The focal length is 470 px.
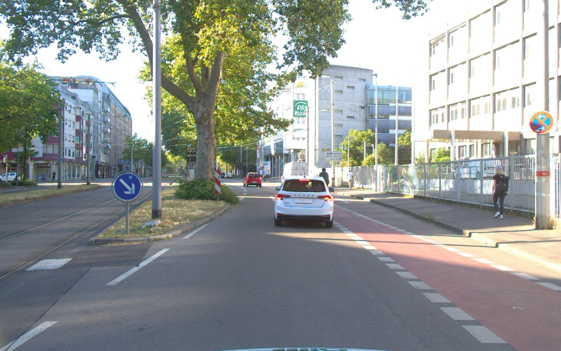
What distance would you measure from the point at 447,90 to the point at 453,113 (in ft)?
10.4

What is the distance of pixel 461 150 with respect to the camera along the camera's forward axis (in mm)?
59503

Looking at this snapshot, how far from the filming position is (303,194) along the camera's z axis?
12.9 meters

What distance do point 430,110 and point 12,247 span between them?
6361cm

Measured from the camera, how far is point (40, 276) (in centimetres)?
684

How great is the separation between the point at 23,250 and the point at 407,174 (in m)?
24.3

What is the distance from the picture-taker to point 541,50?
12.7 m

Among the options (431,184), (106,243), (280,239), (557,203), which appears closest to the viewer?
(106,243)

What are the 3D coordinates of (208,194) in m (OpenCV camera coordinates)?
(-3.53, 0.93, 21.67)

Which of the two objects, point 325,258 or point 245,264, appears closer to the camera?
point 245,264

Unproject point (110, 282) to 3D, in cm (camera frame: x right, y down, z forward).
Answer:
(-242, 145, 652)

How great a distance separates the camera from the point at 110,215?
17.0m

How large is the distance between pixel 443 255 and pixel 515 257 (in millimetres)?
1465

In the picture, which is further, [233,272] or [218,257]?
[218,257]

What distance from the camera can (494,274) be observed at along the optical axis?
297 inches

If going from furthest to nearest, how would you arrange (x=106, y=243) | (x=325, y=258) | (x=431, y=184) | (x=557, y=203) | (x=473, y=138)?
(x=473, y=138), (x=431, y=184), (x=557, y=203), (x=106, y=243), (x=325, y=258)

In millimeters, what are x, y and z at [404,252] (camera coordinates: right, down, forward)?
(2401, 1530, 9464)

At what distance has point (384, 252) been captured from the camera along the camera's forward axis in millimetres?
9424

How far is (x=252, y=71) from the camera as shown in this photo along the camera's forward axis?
3380 centimetres

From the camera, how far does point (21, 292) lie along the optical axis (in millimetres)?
5993

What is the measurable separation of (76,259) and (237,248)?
2913 millimetres

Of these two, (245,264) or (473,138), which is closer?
(245,264)

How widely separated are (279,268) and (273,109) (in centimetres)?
2587
